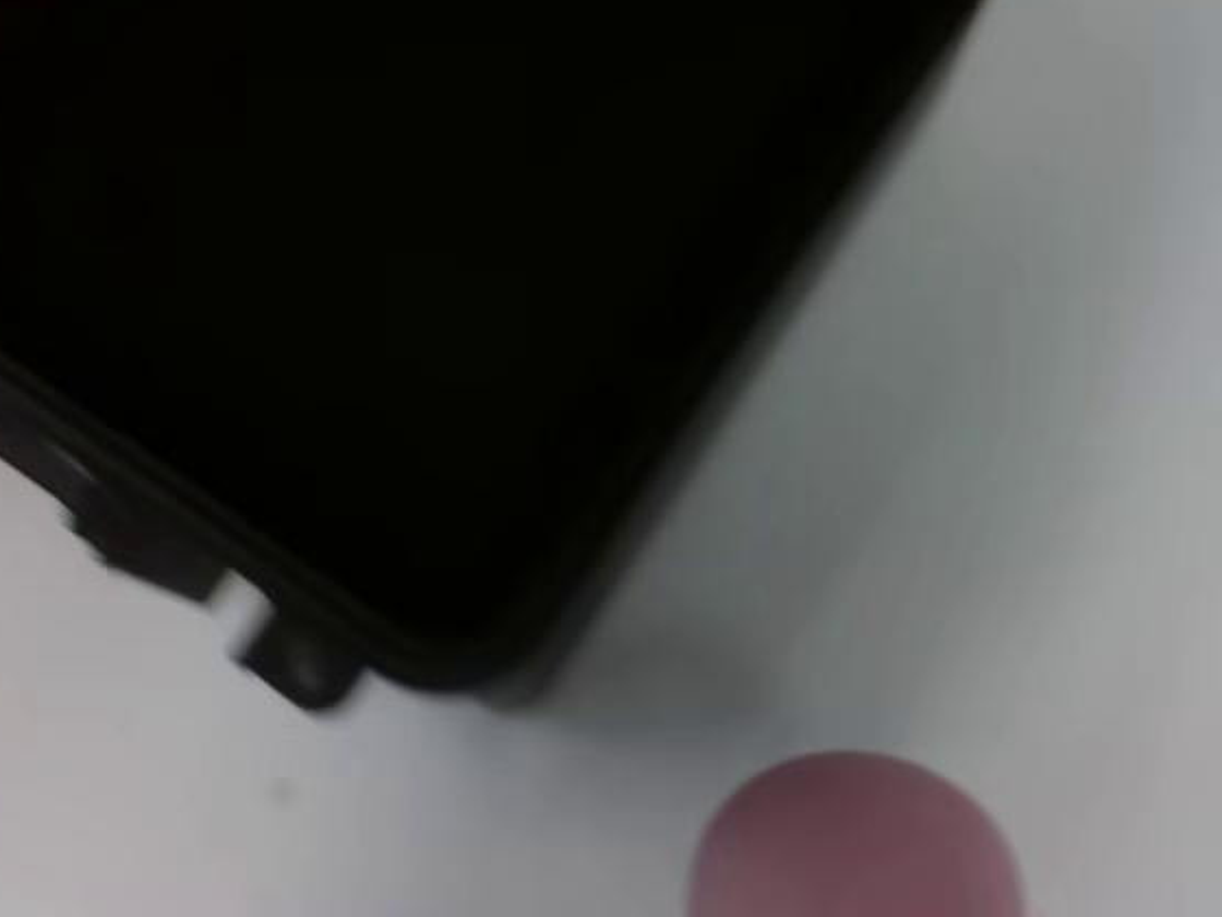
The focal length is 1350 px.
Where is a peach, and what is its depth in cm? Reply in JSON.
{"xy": [852, 850], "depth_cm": 28.1}
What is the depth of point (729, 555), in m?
0.301
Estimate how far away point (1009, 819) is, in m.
0.285
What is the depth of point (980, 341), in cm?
30.9
